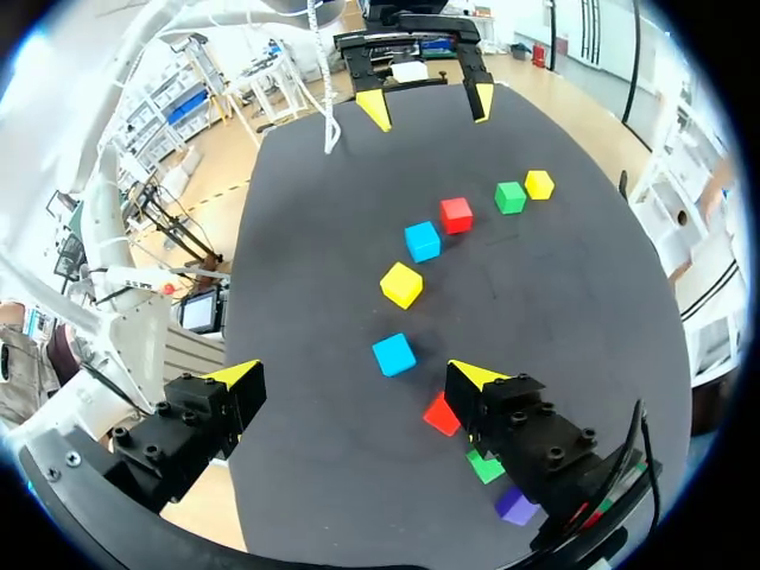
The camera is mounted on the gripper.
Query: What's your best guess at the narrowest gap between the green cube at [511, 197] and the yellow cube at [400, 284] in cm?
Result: 14.9
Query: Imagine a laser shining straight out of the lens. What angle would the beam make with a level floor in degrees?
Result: 63
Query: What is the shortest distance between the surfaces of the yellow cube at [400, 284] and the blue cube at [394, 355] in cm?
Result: 3.3
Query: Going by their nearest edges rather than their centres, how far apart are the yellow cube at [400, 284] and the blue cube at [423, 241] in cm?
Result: 2.1
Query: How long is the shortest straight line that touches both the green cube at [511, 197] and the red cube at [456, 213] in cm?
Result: 5.1
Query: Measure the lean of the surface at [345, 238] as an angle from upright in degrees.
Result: 90
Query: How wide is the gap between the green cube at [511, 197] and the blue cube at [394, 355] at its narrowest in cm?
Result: 20.2
